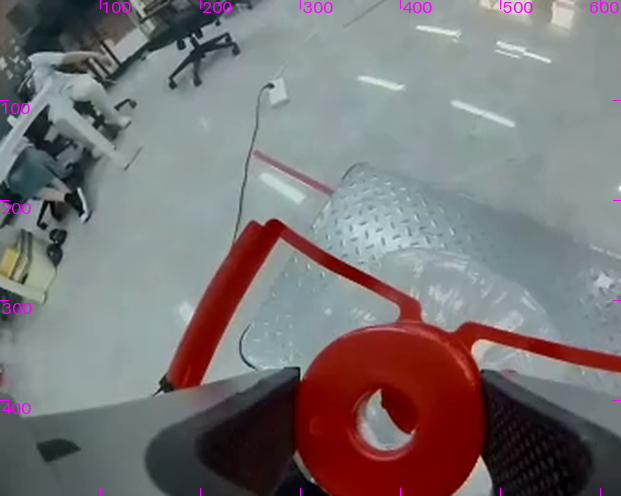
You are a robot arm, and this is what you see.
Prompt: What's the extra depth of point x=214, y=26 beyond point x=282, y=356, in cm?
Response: 200.4 centimeters

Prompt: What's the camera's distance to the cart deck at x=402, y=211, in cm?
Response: 69.0 centimeters

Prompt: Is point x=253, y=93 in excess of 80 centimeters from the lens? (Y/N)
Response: Y

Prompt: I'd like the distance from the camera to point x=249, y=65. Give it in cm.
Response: 181.0 centimeters

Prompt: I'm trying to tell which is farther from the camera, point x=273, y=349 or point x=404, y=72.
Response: Point x=404, y=72

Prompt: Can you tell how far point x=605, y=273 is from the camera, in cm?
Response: 40.9 centimeters

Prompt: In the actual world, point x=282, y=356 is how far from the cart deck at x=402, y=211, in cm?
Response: 46.9 centimeters

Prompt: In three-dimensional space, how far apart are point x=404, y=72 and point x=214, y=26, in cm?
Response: 264.6 centimeters

